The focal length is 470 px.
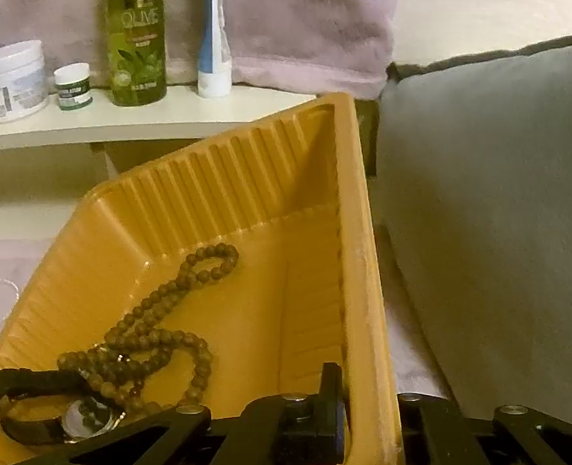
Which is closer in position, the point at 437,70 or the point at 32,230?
the point at 437,70

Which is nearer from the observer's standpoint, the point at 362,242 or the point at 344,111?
the point at 362,242

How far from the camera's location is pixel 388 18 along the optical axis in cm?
36.0

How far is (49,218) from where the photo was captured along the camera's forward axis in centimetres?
40.8

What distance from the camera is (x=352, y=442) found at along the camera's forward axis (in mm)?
89

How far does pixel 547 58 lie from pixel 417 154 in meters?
0.10

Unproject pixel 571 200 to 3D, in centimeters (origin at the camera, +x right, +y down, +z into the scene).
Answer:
(12.4, -1.5, 18.4)

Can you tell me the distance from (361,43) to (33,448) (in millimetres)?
357

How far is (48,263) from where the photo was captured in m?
0.27

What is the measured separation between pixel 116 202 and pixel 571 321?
29.5cm

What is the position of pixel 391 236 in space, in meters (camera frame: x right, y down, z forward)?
(0.073, 0.003, 0.333)

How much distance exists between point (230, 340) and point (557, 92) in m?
0.21

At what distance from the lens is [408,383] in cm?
26.2

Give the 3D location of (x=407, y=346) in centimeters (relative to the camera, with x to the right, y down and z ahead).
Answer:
(7.4, 7.0, 28.3)

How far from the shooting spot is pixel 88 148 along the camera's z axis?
43.4 centimetres

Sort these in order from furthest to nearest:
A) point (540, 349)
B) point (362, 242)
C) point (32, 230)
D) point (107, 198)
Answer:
point (32, 230), point (107, 198), point (540, 349), point (362, 242)

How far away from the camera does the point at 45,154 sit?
1.438ft

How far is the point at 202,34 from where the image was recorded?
1.198 ft

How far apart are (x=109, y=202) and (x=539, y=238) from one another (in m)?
0.28

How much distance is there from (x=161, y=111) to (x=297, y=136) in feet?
0.38

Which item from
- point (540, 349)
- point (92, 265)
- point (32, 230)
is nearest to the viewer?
point (540, 349)

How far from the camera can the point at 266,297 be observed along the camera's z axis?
253mm

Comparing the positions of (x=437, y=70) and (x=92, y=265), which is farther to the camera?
(x=437, y=70)
